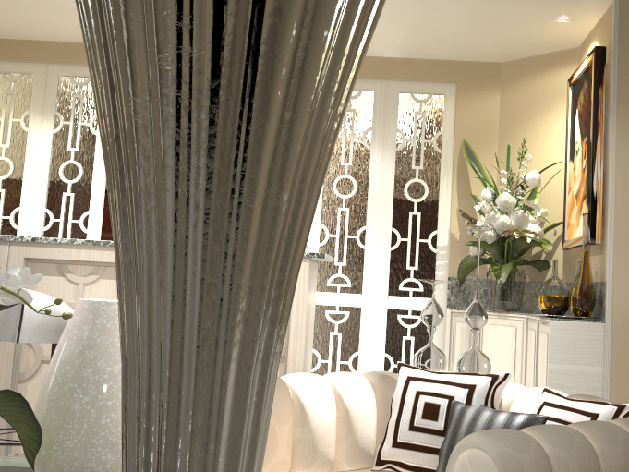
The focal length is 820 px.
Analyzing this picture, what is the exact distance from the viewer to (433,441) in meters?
1.76

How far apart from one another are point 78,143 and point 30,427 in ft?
11.2

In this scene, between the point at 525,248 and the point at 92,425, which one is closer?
the point at 92,425

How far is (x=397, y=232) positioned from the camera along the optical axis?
14.9 ft

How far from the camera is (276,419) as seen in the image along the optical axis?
1.75 meters

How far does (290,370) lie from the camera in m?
3.02

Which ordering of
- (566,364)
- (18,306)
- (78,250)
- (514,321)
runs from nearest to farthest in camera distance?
(18,306)
(78,250)
(566,364)
(514,321)

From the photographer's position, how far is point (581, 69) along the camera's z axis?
12.4 ft

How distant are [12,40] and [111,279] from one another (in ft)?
7.71

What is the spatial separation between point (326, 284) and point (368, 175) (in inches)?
25.9

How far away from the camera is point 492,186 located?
168 inches

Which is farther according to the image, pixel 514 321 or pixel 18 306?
pixel 514 321

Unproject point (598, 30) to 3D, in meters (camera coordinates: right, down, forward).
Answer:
(1.33, -0.96, 3.71)

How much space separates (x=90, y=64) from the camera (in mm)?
193

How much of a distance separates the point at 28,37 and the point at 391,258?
2435 mm

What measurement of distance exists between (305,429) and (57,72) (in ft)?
11.9

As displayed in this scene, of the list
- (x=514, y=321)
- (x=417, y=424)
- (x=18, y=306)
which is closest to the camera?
(x=417, y=424)

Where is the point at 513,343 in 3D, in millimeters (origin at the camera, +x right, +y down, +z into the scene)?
(990, 534, 4046)

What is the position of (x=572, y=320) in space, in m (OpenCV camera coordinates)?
(1.08, 0.36, 3.37)

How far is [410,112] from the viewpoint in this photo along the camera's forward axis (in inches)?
181

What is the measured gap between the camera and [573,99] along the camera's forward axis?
399 centimetres

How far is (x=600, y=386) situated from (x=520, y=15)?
172cm
